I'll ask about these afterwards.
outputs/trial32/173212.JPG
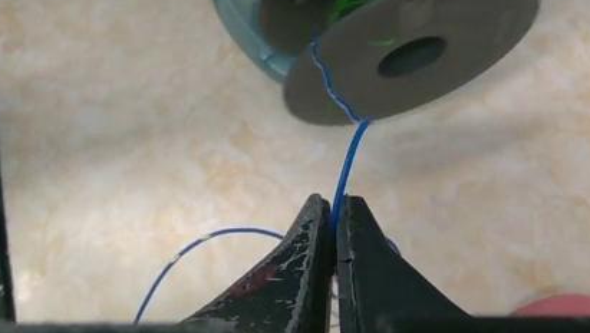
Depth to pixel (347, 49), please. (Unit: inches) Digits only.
15.6

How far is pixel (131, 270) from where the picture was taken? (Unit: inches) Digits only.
23.7

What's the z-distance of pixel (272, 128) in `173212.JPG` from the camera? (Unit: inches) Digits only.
25.6

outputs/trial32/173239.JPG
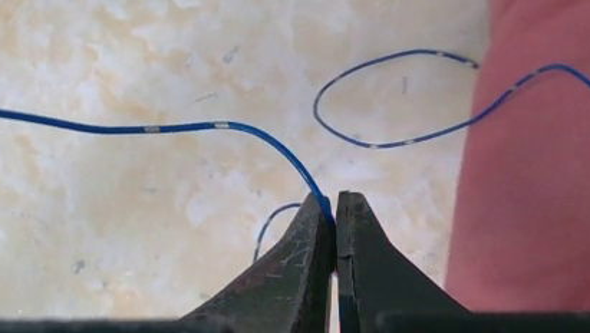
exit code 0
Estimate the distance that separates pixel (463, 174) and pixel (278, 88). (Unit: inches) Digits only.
4.3

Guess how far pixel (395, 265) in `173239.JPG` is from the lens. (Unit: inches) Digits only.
3.8

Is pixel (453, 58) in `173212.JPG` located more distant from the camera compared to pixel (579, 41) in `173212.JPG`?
Nope.

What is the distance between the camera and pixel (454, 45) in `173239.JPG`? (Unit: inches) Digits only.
9.7

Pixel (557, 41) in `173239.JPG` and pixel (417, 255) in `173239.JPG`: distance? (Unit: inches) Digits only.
4.3

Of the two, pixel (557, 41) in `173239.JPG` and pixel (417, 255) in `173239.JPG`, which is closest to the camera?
pixel (557, 41) in `173239.JPG`

